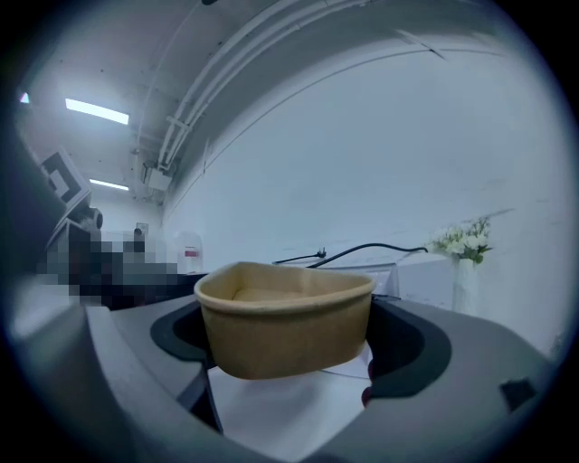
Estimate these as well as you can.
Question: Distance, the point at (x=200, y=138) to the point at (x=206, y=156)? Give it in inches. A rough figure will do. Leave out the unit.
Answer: 40

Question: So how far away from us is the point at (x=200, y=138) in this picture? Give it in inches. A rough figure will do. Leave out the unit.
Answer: 84

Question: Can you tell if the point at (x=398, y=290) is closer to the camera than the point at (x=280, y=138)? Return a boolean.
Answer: True

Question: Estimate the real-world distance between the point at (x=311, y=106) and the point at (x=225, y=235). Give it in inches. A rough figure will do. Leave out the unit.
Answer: 46

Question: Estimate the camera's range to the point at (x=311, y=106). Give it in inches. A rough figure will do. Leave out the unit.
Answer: 29

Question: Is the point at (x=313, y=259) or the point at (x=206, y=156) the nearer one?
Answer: point at (x=313, y=259)

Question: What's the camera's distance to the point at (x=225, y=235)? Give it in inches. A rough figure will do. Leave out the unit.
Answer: 43

